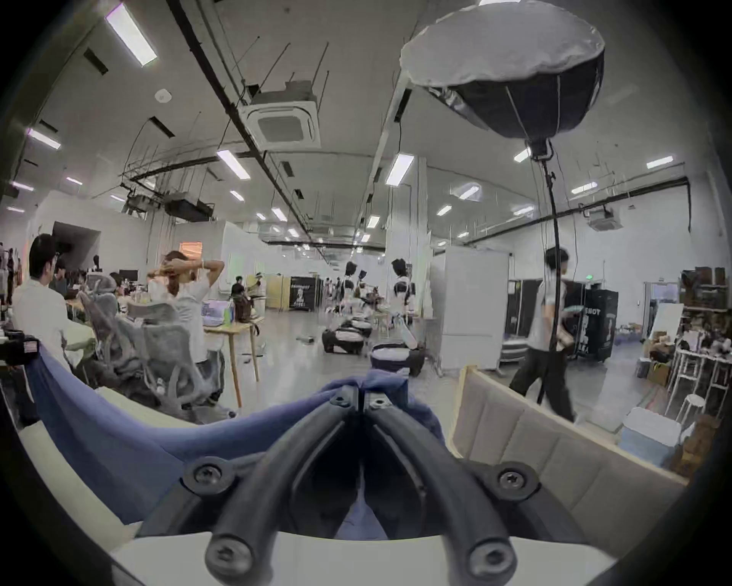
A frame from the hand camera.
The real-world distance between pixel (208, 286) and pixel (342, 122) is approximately 4.89 m.
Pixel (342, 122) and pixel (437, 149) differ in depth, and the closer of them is pixel (342, 122).
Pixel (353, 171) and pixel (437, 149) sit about 2.61 m from each other.
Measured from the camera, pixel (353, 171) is 6.04 m away.
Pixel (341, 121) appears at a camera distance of 4.01 m.
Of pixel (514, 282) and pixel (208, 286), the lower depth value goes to pixel (208, 286).
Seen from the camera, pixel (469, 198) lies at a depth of 6.31 m.
